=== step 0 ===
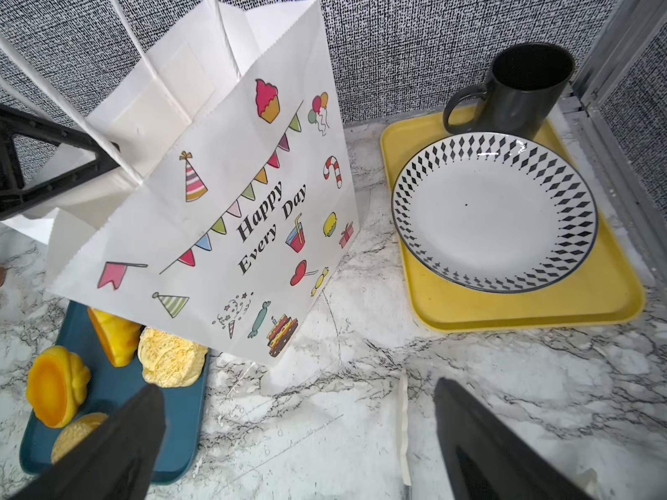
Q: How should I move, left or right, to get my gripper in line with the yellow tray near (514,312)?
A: right
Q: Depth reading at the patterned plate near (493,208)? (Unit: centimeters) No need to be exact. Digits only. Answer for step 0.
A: 36
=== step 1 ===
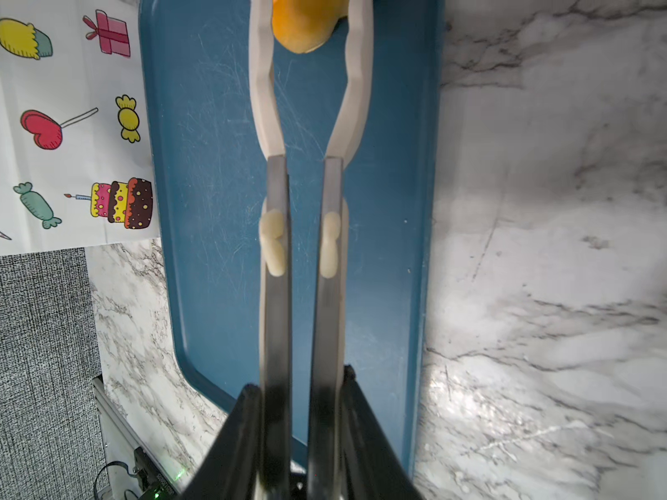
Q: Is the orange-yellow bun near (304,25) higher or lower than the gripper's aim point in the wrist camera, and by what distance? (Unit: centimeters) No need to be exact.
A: up: 12
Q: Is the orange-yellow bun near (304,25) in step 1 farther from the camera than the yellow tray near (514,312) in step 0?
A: no
